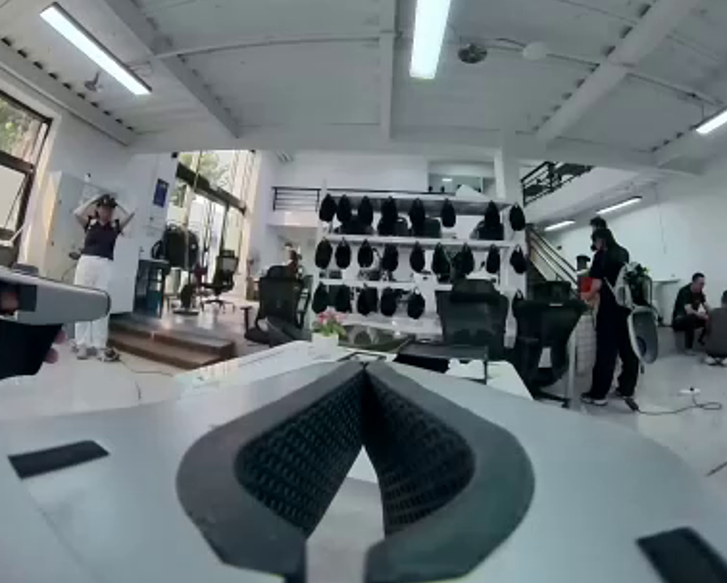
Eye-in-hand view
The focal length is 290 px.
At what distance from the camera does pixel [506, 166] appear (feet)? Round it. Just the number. 10
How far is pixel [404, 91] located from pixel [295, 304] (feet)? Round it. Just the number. 8
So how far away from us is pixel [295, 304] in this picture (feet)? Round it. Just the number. 10
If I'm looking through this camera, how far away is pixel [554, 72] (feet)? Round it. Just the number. 6
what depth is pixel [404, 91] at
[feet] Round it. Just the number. 8
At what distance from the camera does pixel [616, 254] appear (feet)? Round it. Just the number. 7
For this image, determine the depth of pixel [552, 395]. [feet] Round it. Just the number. 8
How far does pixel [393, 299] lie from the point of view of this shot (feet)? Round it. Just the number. 9
